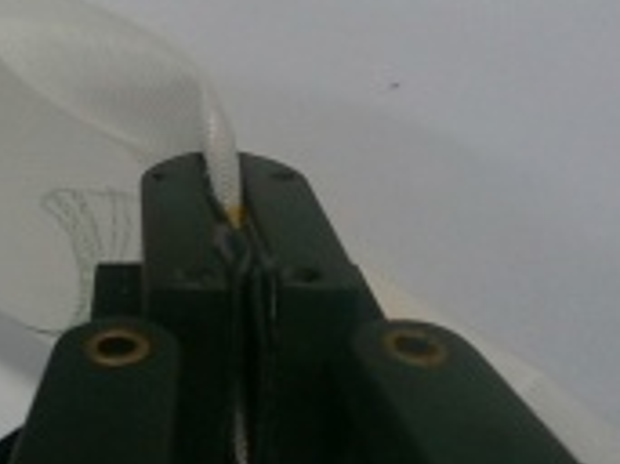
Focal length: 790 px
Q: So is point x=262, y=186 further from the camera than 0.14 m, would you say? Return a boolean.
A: false
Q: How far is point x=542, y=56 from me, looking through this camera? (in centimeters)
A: 23.2 cm
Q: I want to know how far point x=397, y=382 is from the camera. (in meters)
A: 0.072 m
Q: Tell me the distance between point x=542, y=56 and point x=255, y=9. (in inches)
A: 3.3 in
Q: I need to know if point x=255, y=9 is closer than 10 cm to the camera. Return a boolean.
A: false
